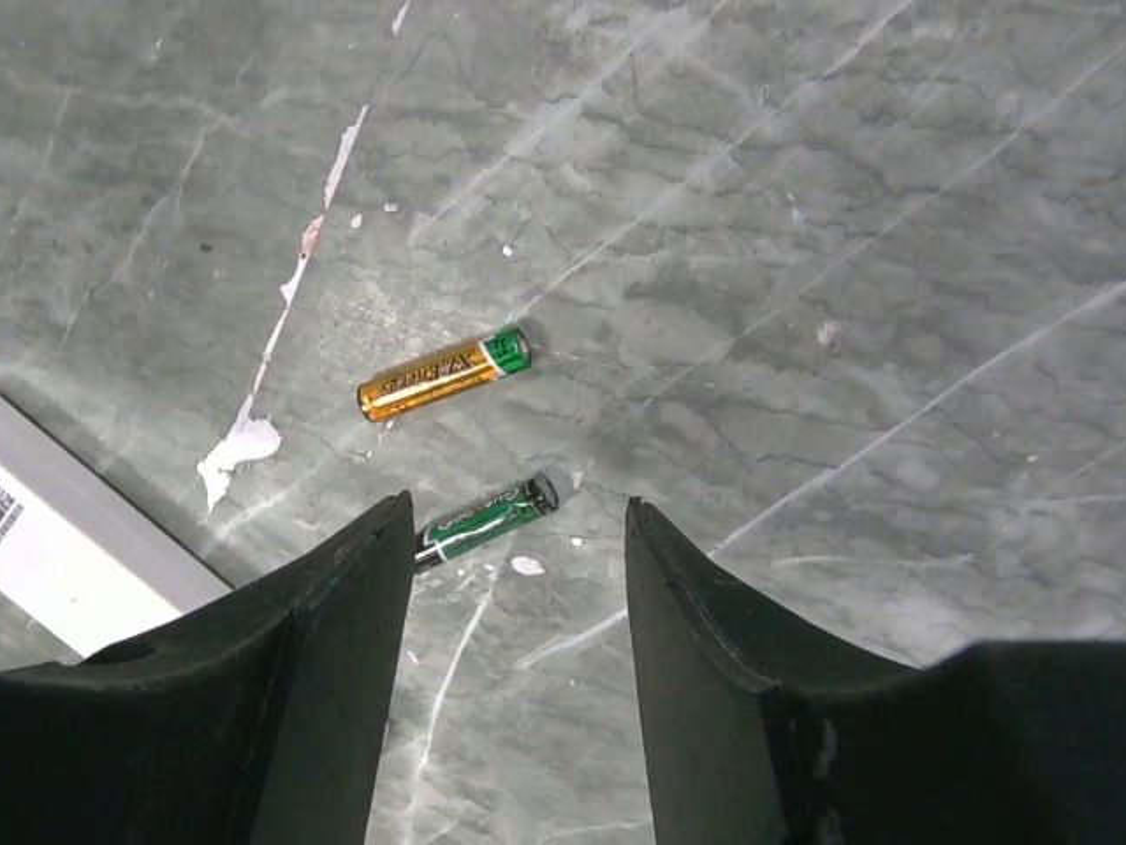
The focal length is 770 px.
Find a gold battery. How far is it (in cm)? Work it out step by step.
Location: (477, 361)
Edges: (360, 404), (527, 343)
Span in pixels = √((527 - 360)² + (404 - 343)²) = 178 px
True span ≈ 4.3 cm
Depth = focal length × true span / span in pixels = 770 × 4.3 / 178 = 18.6 cm
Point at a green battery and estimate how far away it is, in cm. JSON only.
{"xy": [523, 502], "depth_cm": 18.8}
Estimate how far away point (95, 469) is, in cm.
21.2
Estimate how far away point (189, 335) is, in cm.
19.4
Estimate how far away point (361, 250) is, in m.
0.181
